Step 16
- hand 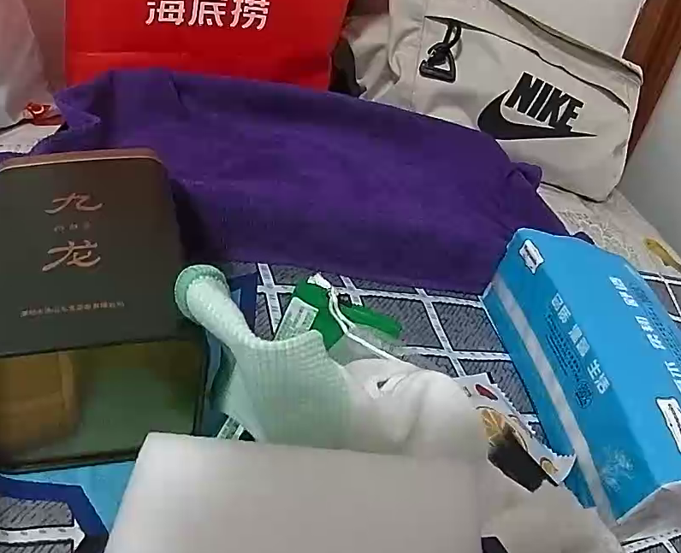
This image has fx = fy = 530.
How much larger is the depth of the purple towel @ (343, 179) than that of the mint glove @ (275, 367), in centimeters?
23.8 centimeters
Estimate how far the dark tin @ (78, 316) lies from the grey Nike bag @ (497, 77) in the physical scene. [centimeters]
43.3 centimeters
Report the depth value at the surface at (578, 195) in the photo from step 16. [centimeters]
54.3 centimeters
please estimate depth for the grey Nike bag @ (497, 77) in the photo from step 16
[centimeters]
45.1 centimeters
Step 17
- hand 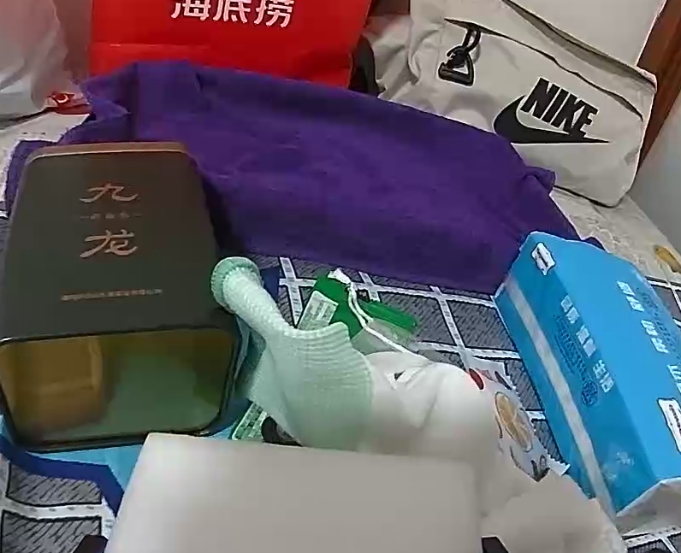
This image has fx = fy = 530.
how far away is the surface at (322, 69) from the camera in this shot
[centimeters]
44.2 centimeters
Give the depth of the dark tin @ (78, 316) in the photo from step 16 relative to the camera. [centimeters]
13.5 centimeters
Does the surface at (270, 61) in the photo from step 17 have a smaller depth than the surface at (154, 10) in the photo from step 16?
no
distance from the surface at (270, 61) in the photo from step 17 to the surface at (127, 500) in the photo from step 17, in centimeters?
40.3 centimeters
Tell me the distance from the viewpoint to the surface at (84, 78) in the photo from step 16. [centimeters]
38.6 centimeters
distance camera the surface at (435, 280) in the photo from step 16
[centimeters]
29.1 centimeters
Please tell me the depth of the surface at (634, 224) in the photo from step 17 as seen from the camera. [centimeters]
54.6 centimeters
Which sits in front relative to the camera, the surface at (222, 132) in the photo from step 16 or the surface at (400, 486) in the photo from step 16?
the surface at (400, 486) in the photo from step 16
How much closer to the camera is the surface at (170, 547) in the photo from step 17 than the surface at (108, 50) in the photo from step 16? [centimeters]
28.9 centimeters
